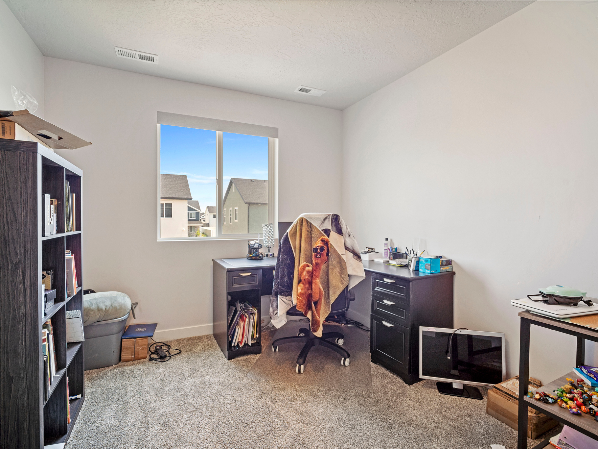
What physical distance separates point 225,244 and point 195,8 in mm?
2138

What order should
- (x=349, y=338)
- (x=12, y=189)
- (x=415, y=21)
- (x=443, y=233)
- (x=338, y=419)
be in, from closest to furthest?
1. (x=12, y=189)
2. (x=338, y=419)
3. (x=415, y=21)
4. (x=443, y=233)
5. (x=349, y=338)

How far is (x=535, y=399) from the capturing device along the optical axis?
1.52 m

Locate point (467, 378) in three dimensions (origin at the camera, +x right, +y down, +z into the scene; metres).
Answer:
(1.17, 1.06, 2.19)

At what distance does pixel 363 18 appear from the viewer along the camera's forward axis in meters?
2.22

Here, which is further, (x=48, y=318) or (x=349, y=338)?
(x=349, y=338)

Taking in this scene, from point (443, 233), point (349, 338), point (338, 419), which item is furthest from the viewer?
point (349, 338)

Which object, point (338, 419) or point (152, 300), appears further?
point (152, 300)

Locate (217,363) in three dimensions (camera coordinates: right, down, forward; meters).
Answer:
(-0.68, 1.16, 2.67)

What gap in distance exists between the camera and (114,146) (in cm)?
300

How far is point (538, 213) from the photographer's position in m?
2.06

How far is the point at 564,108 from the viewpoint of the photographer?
6.28ft

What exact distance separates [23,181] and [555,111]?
2.83 metres

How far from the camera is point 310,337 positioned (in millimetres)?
2770

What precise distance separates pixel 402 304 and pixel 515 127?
1478mm

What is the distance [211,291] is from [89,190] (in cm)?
149

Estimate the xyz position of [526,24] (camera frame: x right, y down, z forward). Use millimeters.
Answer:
(1512, -1331, 2097)

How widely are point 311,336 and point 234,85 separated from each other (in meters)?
2.61

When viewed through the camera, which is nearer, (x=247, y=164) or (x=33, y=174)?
(x=33, y=174)

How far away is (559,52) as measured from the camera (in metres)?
1.93

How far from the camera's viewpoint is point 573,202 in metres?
1.88

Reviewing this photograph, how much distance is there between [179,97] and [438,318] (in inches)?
124

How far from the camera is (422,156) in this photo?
294cm
